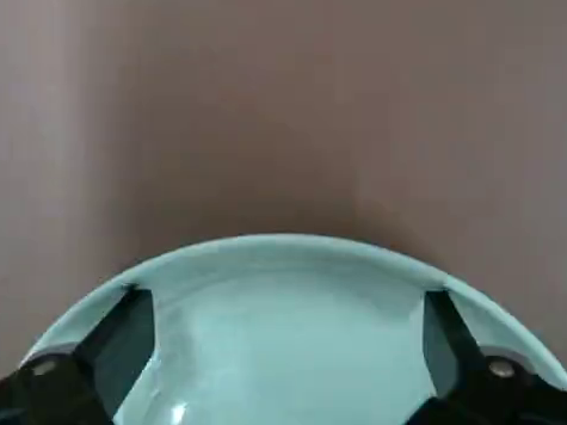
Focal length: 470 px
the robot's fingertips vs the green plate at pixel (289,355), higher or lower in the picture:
higher
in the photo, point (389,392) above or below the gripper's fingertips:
below
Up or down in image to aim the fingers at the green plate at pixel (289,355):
down
